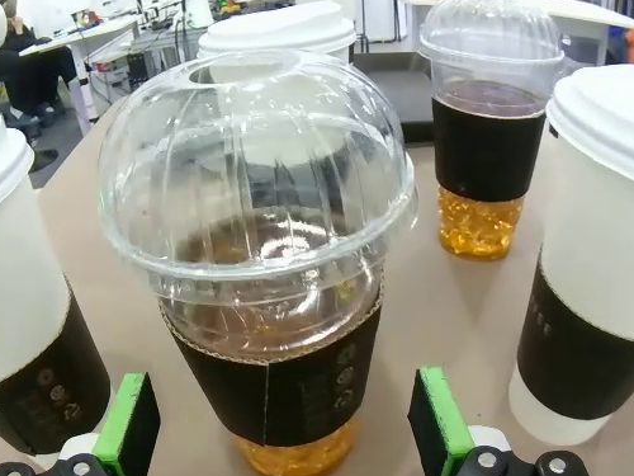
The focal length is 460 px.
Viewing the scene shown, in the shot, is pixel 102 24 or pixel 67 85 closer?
pixel 102 24

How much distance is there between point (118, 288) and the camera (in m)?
0.314

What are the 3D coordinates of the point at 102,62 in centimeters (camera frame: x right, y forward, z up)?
(-119.6, 226.4, 99.9)

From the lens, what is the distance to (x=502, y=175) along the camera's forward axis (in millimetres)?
264

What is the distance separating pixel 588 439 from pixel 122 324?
11.43 inches

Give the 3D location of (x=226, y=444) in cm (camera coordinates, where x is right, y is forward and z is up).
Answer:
(-4.5, 21.1, -10.4)

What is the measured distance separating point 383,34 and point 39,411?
4.576m

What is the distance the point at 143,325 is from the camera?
11.10 inches

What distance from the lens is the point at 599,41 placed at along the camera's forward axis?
1699 millimetres

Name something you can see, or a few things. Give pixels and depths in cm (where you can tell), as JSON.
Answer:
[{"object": "dark sleeve", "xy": [278, 373], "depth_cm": 12.4}, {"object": "clear dome-lidded cup", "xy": [259, 189]}]

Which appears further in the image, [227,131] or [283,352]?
[283,352]

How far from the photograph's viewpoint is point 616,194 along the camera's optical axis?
117 mm

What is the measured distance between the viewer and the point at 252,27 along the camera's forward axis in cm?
21.8

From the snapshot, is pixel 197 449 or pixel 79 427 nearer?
pixel 79 427

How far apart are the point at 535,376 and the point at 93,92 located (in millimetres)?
2456

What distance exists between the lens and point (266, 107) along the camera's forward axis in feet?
0.313

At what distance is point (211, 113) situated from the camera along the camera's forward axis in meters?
0.095

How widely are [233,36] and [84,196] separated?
0.994 ft
